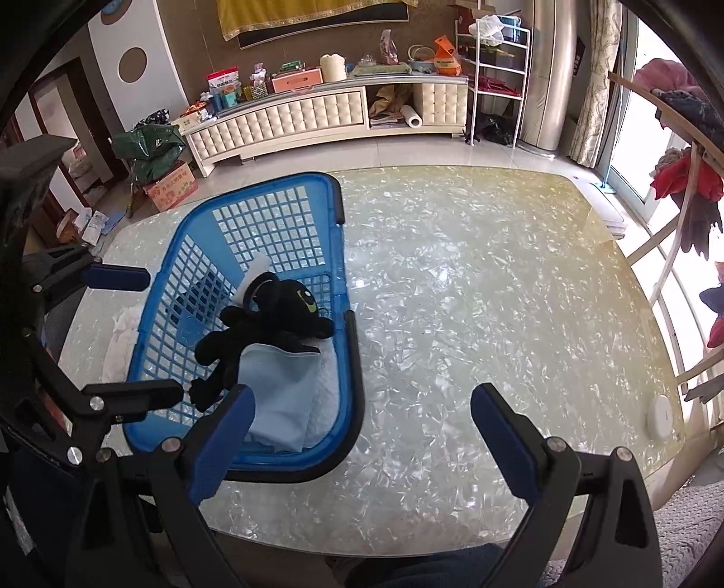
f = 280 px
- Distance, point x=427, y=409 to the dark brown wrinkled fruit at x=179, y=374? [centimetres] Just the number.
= No dark brown wrinkled fruit in this image.
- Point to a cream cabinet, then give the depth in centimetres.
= x=316, y=118, 127.7 cm
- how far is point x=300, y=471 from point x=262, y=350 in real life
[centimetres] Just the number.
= 11.9
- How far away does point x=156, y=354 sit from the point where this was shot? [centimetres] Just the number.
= 18.3
